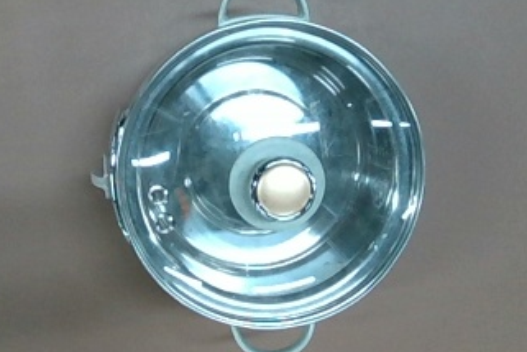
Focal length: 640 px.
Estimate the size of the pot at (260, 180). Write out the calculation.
Real size ≈ 24.0 cm
Edge pixels: (163, 289), (374, 58)
Size in the image = √((374 - 163)² + (289 - 58)²) = 313 px
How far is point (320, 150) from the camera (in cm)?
57.5
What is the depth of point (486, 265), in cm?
64.9
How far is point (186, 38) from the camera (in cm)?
59.9
